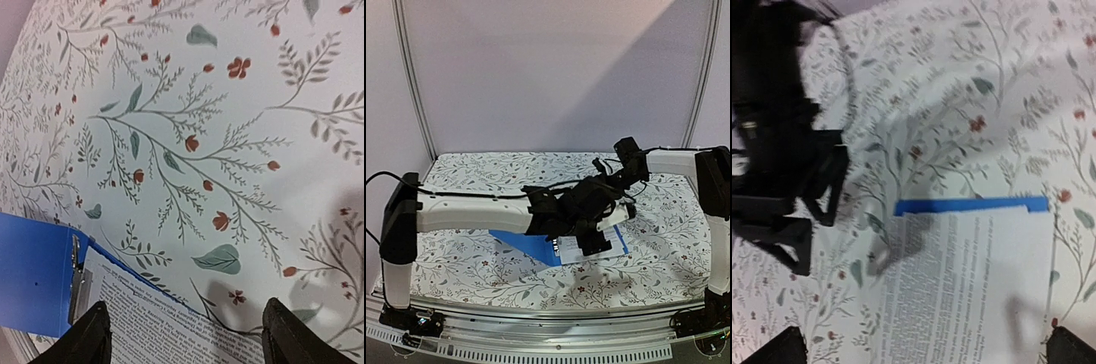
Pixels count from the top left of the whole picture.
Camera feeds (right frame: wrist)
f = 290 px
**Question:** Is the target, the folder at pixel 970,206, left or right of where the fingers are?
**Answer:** Relative to my fingers, the folder at pixel 970,206 is on my right.

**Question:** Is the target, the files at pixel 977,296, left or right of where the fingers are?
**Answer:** Relative to my fingers, the files at pixel 977,296 is on my right.

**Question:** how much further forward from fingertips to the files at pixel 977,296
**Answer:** Counting only the direction the gripper points, the files at pixel 977,296 is ahead of the jaw tips by 11.9 centimetres.

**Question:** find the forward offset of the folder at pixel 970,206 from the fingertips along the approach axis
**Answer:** Measured along the approach axis, the fingertips are short of the folder at pixel 970,206 by 17.8 centimetres.

